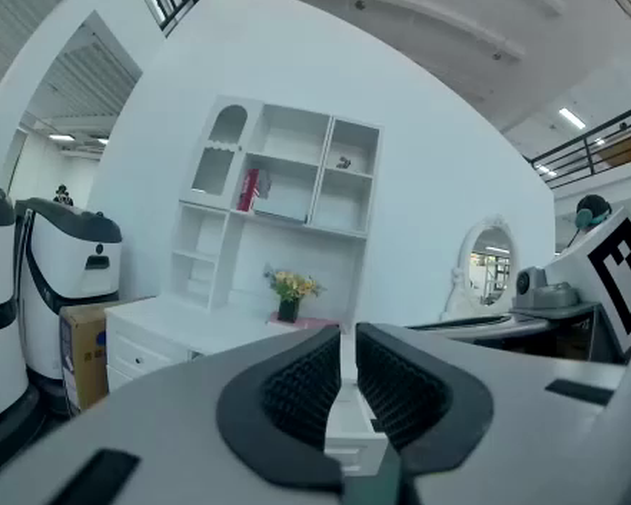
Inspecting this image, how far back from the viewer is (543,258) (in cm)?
128.5

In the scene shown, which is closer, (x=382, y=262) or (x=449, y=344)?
(x=449, y=344)

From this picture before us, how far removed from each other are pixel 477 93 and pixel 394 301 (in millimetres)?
5245

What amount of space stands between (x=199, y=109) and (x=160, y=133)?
338mm

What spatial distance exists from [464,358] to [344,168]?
111.2 centimetres

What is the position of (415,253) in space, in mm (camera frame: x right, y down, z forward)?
(624, 19, 1267)

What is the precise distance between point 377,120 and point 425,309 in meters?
1.317

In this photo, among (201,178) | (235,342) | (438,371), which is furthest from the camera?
(201,178)

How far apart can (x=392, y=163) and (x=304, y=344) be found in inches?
55.91

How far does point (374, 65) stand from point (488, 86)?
13.842 ft

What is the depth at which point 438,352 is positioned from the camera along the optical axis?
74 millimetres

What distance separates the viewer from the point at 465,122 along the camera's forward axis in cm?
129.5

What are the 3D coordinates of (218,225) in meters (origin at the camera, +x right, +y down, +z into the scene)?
(-0.592, -0.154, 1.267)

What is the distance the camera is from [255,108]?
3.376 feet

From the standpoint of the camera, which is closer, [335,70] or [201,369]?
[201,369]

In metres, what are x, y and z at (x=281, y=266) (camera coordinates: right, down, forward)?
(-0.199, 0.084, 1.261)

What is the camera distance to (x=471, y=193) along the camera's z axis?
127.9 cm

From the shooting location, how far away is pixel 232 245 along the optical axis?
1.168m

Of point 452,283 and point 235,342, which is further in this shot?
point 452,283

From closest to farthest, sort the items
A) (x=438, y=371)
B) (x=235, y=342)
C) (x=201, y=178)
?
(x=438, y=371) < (x=235, y=342) < (x=201, y=178)

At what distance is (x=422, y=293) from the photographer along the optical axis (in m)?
1.270

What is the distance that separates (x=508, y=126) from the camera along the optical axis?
10.558 feet

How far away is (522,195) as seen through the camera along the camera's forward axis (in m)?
1.295
